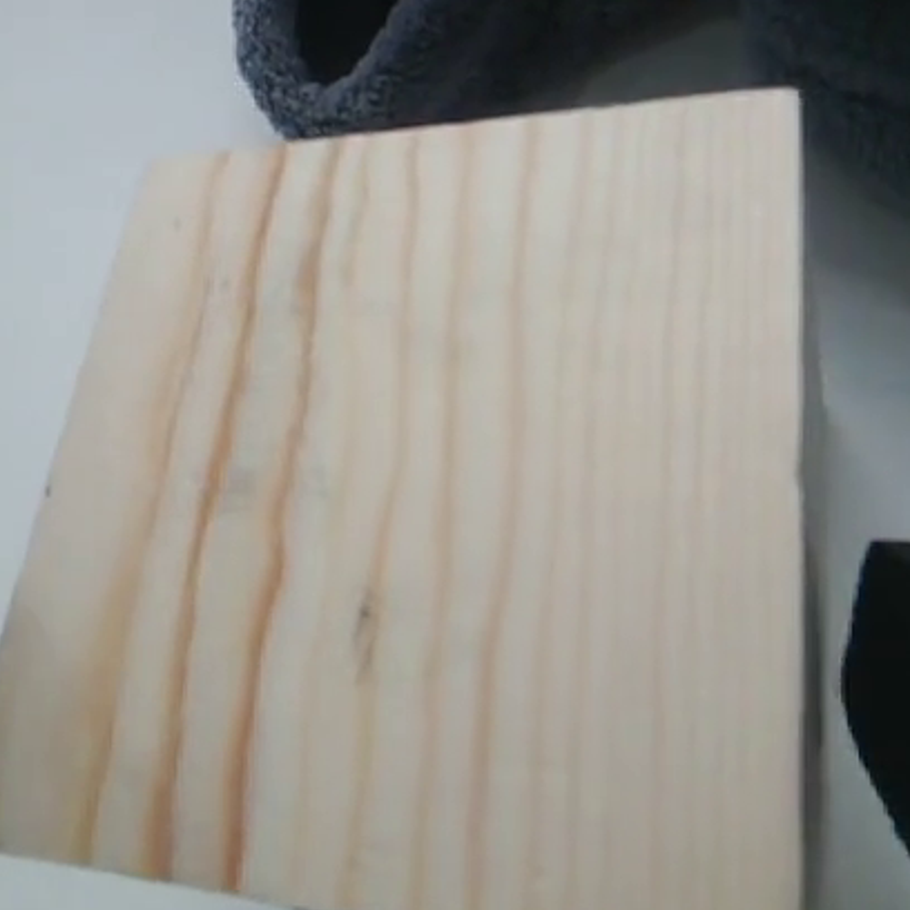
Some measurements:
the wooden cube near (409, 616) alignment move from the gripper axis = left by 0.1 cm; up by 1.7 cm
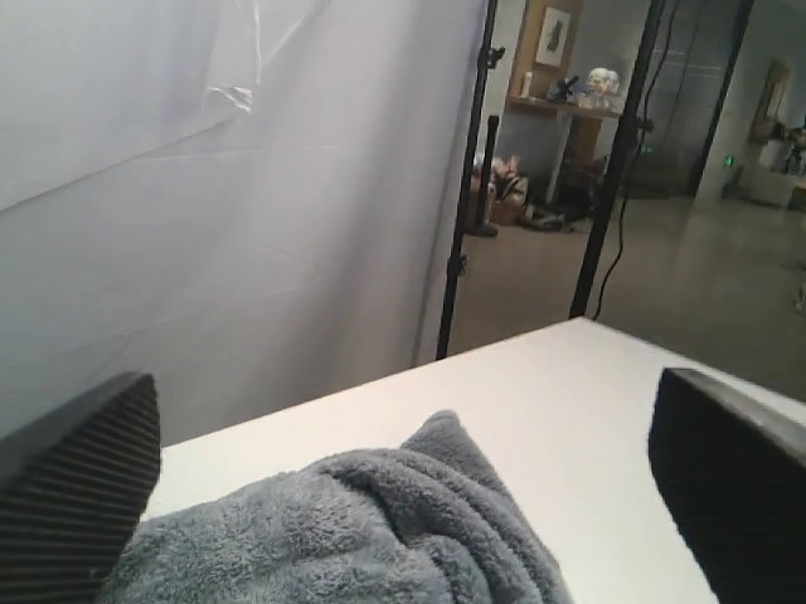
the dark-grey towel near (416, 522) alignment move from the gripper axis = right by 0.5 cm; down by 13.3 cm
